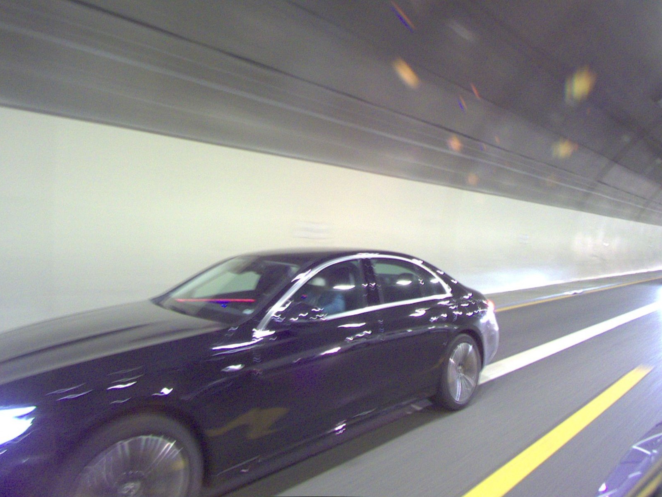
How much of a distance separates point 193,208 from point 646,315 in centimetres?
971

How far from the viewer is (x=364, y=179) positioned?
9.07 metres

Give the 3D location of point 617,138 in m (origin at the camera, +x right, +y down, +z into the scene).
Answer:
(10.81, -3.99, 15.90)

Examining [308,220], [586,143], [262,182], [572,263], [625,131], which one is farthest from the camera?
[572,263]

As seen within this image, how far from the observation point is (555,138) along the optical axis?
13.2 m

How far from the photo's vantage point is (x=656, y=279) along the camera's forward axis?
19580 millimetres

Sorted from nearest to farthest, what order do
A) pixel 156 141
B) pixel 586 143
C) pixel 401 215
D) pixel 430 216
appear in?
pixel 156 141 < pixel 401 215 < pixel 430 216 < pixel 586 143

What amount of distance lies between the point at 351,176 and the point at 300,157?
4.88 ft

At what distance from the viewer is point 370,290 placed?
4.87 meters

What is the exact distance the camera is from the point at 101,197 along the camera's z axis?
574cm

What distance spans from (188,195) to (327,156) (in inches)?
115

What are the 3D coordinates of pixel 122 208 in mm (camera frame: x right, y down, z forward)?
(-3077, -564, 5927)

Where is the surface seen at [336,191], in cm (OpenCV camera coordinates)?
(10, -116, 867)

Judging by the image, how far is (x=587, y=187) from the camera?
1751cm

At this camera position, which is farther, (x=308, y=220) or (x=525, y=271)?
(x=525, y=271)

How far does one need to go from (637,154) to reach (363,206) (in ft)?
50.9

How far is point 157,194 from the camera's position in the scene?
246 inches

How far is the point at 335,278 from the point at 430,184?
8.06 meters

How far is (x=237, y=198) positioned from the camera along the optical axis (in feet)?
23.5

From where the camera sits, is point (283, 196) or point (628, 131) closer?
point (283, 196)

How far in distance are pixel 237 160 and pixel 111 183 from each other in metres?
2.03

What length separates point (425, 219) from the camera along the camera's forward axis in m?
10.9

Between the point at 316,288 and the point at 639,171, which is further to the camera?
the point at 639,171
